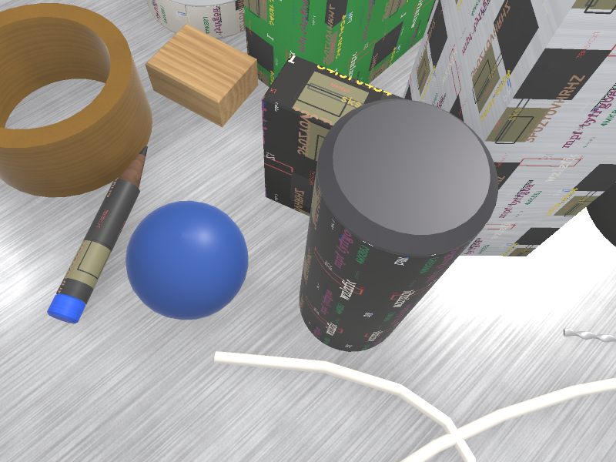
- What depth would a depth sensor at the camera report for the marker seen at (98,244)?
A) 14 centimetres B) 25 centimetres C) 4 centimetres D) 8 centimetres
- B)
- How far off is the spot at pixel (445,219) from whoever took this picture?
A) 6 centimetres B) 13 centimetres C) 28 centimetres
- B)
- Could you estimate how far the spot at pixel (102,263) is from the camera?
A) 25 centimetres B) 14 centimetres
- A)
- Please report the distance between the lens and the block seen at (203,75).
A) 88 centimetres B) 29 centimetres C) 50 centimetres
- B)
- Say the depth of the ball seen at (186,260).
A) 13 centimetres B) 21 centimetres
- B)
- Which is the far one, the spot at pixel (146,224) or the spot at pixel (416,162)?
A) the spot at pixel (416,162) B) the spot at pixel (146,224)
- B)
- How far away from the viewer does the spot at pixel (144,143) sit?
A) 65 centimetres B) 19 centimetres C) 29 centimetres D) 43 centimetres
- C)
